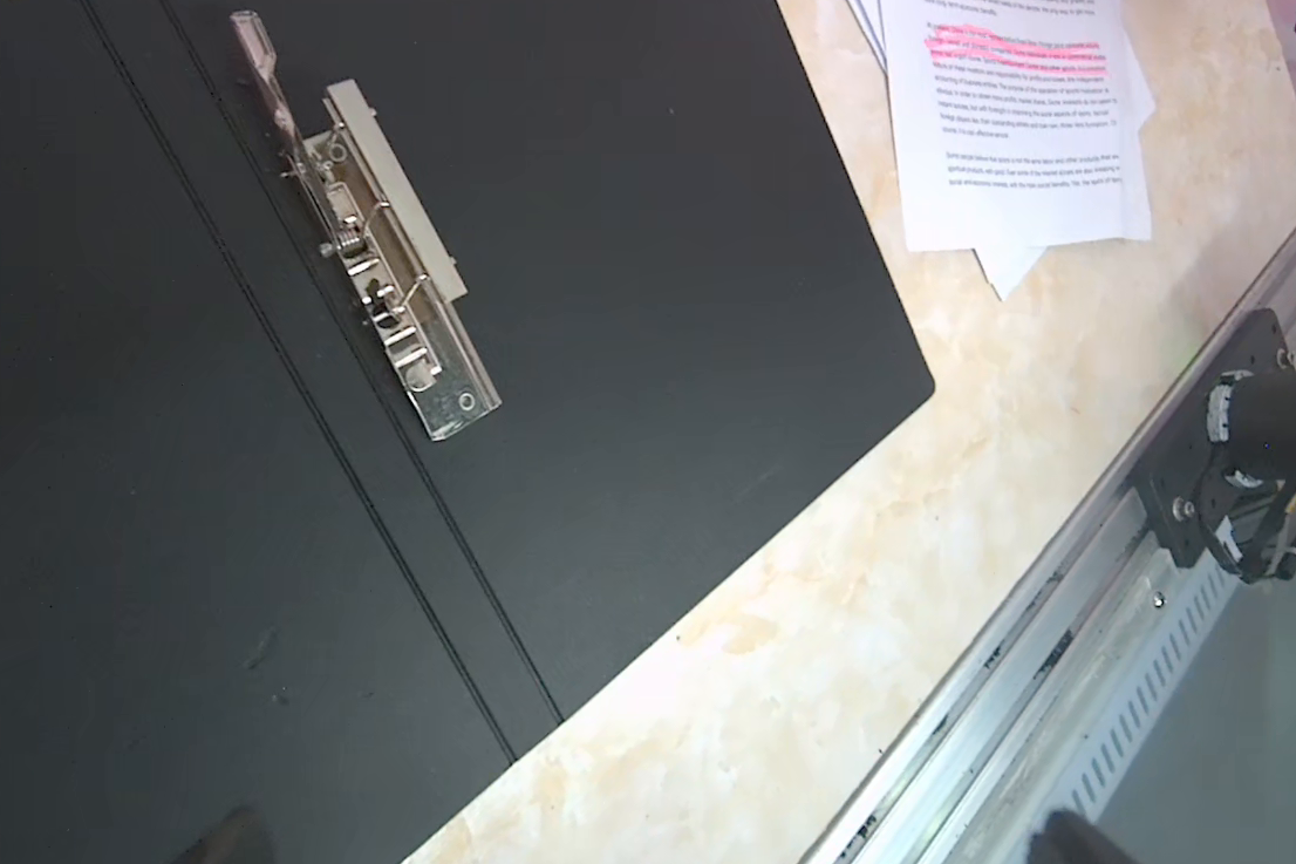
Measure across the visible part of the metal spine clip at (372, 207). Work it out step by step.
Actual size ≈ 3.2 cm
Edge pixels: (324, 234), (410, 186)
Apparent size = √((410 − 324)² + (234 − 186)²) = 98 px
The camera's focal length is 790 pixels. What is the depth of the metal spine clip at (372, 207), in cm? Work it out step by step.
Distance from the camera = focal length × actual size / apparent size = 790 × 3.2 / 98 = 25.8 cm
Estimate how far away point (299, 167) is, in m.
0.24
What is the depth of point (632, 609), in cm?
29.9
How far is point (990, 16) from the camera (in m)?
0.43
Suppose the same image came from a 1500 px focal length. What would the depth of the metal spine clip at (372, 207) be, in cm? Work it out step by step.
Distance from the camera = focal length × actual size / apparent size = 1500 × 3.2 / 98 = 49.0 cm
